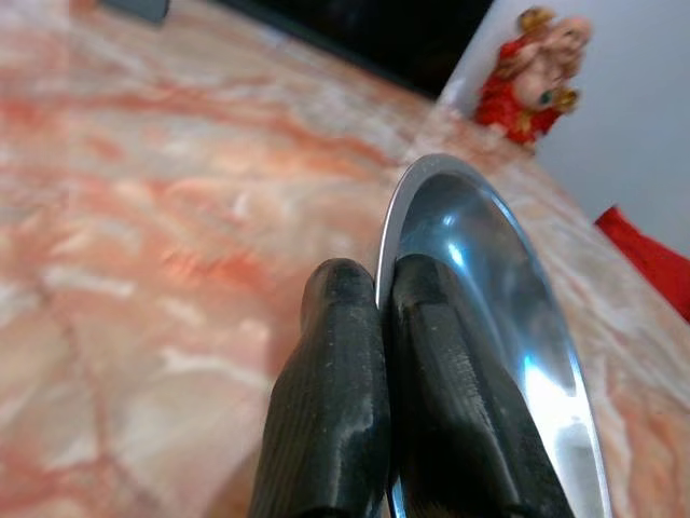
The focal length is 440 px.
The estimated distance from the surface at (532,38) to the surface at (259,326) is 137.4 cm.
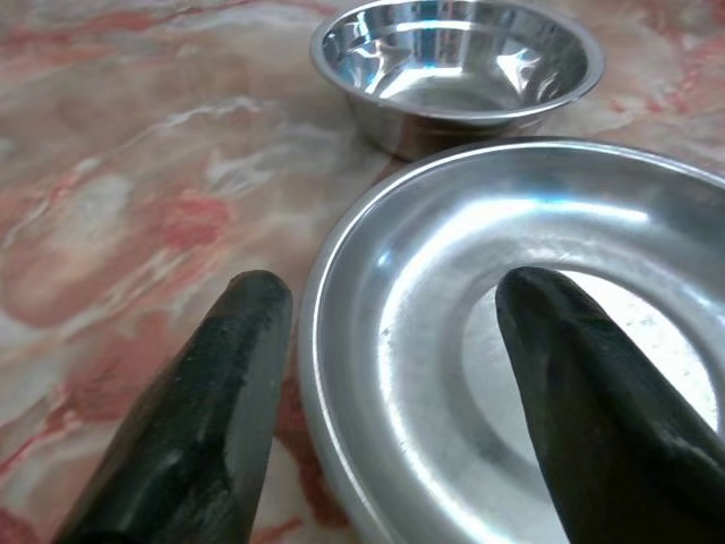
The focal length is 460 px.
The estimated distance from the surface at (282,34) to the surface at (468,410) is 34.2 cm.
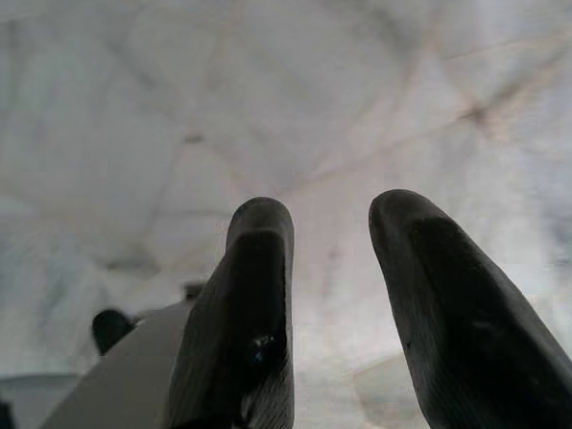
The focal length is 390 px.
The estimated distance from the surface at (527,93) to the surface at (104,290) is 75.8 cm.
